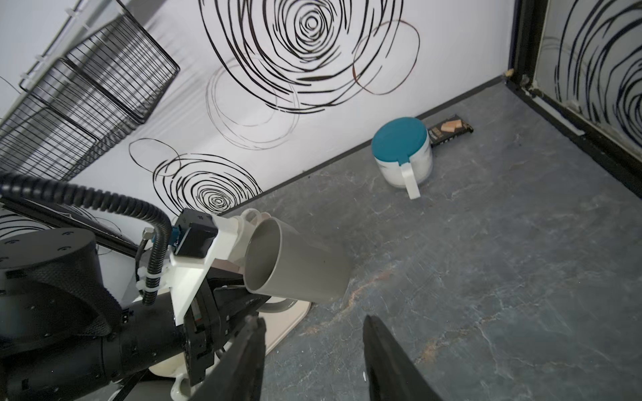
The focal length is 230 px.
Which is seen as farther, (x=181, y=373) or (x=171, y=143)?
(x=171, y=143)

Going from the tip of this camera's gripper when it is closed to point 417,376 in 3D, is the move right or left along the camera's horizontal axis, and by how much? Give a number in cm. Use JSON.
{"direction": "right", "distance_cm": 3.0}

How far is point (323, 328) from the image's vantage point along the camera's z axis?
0.34m

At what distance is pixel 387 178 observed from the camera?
15.91 inches

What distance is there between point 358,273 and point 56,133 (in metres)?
0.65

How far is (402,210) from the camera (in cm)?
37.5

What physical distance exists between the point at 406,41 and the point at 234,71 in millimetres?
320

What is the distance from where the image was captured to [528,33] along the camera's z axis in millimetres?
374

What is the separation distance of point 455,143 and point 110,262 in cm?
106.0

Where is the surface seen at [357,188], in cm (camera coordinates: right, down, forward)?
(8.8, -1.9, 45.0)

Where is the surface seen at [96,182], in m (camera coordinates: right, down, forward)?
(-0.614, -0.045, 0.634)

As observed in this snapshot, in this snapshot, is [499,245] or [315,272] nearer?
[315,272]

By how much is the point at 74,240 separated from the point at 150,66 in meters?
0.36

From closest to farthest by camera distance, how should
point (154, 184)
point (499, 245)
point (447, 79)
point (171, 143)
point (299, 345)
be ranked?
point (499, 245)
point (299, 345)
point (447, 79)
point (171, 143)
point (154, 184)

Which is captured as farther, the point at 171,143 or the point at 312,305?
the point at 171,143

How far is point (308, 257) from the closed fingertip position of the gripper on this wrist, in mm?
159

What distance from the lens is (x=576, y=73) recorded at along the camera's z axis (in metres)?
0.34

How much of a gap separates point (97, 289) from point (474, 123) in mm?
533

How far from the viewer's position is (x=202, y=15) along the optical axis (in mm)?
363

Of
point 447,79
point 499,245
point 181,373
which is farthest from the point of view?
point 447,79

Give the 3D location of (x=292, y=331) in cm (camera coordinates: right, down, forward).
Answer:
(-3.4, 20.1, 36.3)

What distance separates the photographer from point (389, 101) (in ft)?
1.54

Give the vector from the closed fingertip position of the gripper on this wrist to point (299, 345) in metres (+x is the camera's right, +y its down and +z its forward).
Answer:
(-0.021, 0.161, 0.251)

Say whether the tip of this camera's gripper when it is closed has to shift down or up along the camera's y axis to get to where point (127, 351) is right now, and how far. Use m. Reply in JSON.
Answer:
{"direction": "down", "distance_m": 0.068}

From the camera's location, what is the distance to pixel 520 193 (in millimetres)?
299

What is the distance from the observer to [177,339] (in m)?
0.21

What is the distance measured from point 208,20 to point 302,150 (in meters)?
0.29
